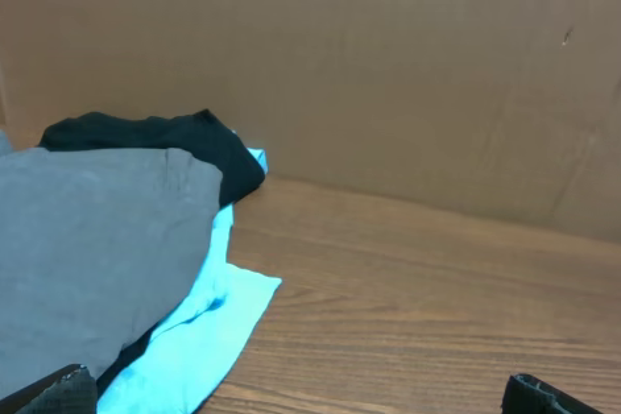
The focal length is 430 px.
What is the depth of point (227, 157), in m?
0.53
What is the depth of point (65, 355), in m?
0.25
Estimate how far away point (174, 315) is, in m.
0.32
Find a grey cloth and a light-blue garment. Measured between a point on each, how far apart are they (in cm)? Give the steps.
Grey cloth: pixel (44, 244), depth ≈ 32.6 cm
Light-blue garment: pixel (161, 388), depth ≈ 25.7 cm
Gap across the image ≈ 14.2 cm
Depth gap = 32.6 - 25.7 = 6.9 cm
Distance = √(gap across the image² + depth gap²) = √(14.2² + 6.9²) = 15.8 cm
